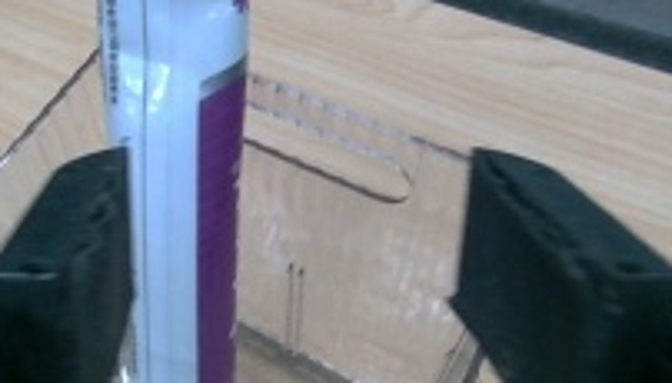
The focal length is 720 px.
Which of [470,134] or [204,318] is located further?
[470,134]

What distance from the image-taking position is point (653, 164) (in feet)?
1.02

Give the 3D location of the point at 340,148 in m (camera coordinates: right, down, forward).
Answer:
(0.001, -0.010, 0.169)

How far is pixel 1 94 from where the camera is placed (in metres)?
0.32

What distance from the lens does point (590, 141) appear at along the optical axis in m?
0.32

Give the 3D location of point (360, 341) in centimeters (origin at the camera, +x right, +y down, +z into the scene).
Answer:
(0.7, 4.5, 22.4)

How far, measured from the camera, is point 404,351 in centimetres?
21.7

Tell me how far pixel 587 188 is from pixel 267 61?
14.9 cm

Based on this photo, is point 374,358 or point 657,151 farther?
point 657,151

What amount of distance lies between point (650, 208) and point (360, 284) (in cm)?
15.0

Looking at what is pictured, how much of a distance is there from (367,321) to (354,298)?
10mm

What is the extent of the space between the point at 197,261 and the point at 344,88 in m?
0.18

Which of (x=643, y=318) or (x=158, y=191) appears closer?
(x=643, y=318)

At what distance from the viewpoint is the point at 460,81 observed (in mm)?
337

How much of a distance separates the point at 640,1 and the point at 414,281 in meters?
1.31

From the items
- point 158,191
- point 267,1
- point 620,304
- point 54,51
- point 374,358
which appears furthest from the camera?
point 267,1

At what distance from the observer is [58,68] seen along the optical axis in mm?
330

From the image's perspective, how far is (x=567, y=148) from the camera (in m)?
0.32

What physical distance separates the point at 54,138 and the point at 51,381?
10.7 cm

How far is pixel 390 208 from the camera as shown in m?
0.18

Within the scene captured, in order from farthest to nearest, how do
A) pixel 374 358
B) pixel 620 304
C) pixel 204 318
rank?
1. pixel 374 358
2. pixel 204 318
3. pixel 620 304

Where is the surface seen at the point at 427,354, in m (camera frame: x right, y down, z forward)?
(0.025, 0.046, 0.213)

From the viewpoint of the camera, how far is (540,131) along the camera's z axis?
321 mm
